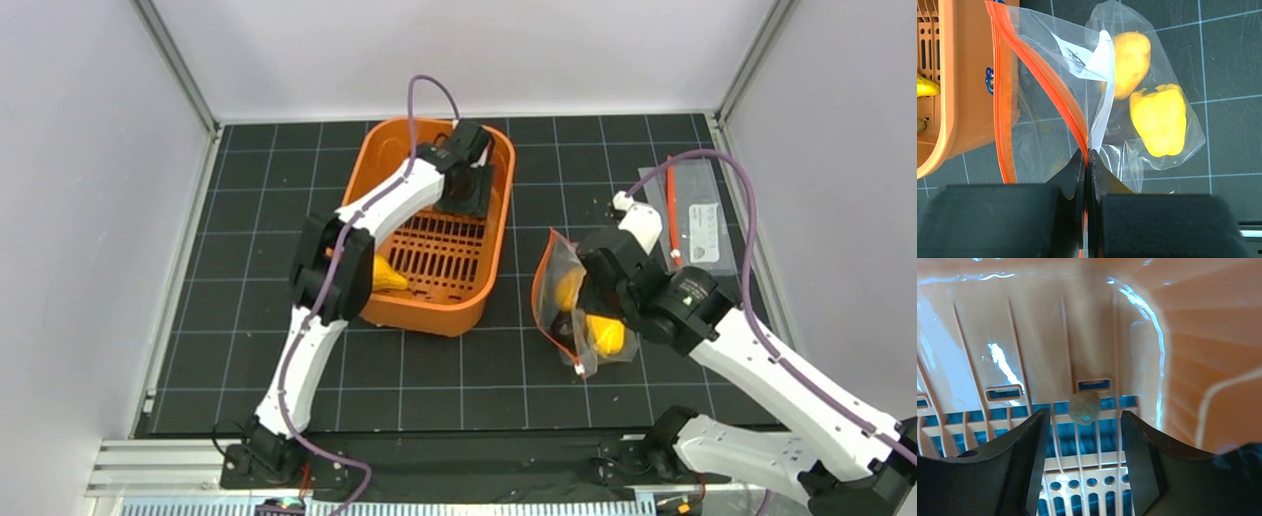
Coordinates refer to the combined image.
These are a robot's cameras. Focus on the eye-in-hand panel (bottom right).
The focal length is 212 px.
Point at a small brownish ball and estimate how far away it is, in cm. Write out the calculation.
Location: (1084, 407)
Opposite edges: (1084, 391), (1084, 424)
Size in pixels = 424 − 391 = 33 px
Actual size ≈ 2.4 cm
Distance = focal length × actual size / size in pixels = 212 × 2.4 / 33 = 15.4 cm
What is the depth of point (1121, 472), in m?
0.184
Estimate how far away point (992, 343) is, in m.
0.136
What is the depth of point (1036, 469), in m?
0.111
